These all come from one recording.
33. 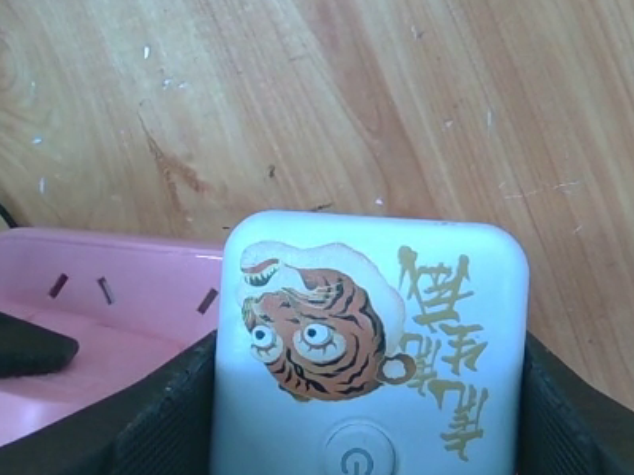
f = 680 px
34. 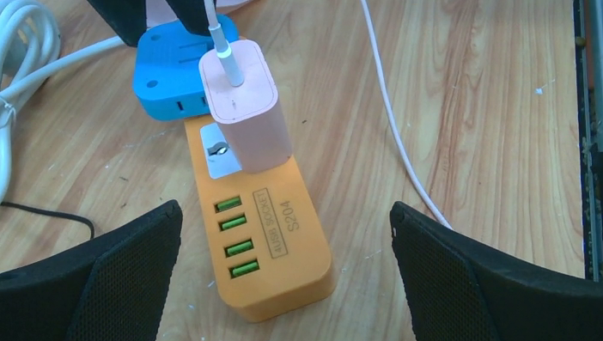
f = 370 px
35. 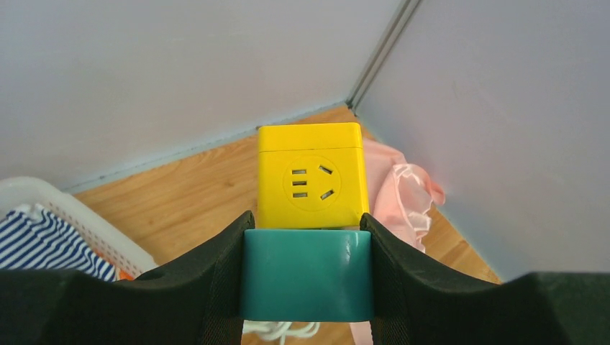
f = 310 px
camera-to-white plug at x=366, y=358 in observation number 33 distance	0.12 m
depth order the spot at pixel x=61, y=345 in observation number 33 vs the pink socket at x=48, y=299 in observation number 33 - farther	The pink socket at x=48, y=299 in observation number 33
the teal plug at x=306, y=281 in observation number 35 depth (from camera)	0.10 m
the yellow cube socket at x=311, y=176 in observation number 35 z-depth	0.15 m
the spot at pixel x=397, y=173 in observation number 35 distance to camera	0.71 m
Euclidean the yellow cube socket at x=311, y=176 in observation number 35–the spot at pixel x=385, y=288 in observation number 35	0.07 m
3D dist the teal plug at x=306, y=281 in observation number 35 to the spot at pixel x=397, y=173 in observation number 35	0.64 m
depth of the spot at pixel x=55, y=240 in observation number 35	0.38 m
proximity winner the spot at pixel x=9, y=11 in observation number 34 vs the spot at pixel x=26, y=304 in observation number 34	The spot at pixel x=26, y=304 in observation number 34
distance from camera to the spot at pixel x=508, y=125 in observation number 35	0.61 m
